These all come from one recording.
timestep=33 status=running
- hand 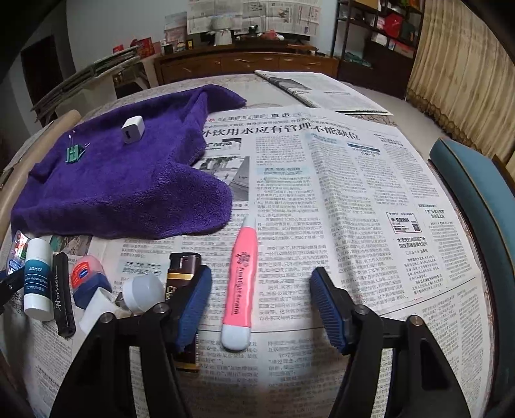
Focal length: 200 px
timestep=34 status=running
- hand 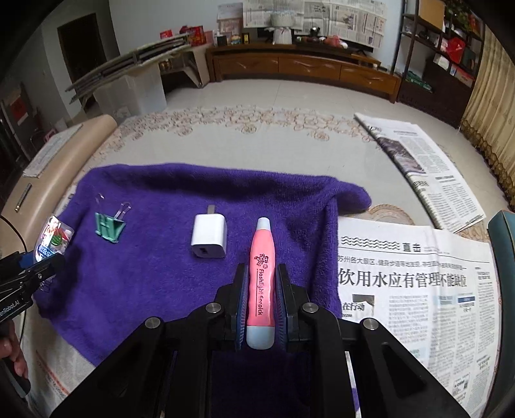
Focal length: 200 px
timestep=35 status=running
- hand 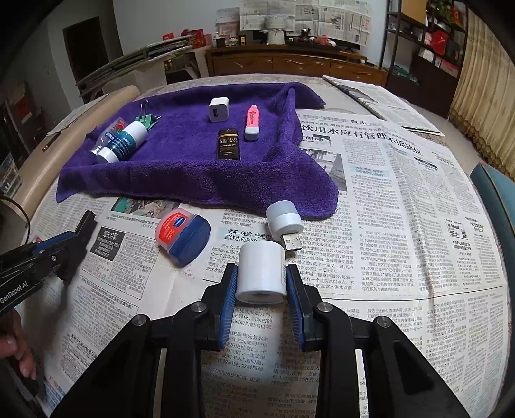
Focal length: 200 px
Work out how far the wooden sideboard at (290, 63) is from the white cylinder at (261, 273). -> Around 81.1in, point to point.
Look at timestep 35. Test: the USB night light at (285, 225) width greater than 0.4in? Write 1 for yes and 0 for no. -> 1
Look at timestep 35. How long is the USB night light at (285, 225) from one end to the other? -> It comes to about 1.4in.
